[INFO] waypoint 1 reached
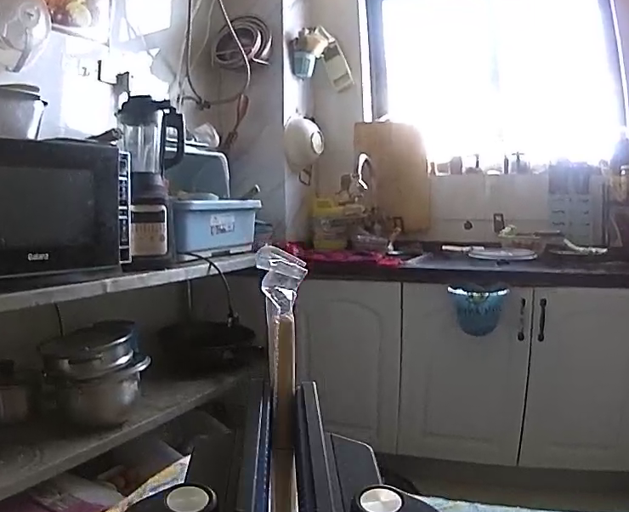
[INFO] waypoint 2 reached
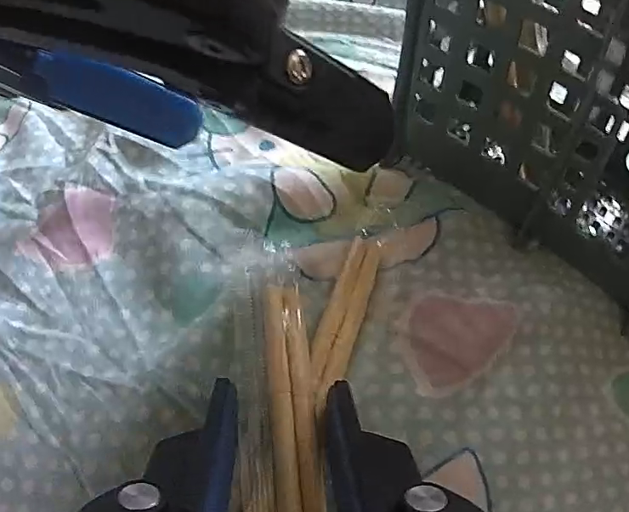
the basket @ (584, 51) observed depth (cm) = 12
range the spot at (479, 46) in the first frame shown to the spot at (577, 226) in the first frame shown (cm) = 88
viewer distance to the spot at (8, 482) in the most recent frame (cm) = 11
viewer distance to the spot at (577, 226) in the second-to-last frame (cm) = 185
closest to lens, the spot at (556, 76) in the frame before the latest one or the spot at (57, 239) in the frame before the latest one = spot at (57, 239) in the frame before the latest one
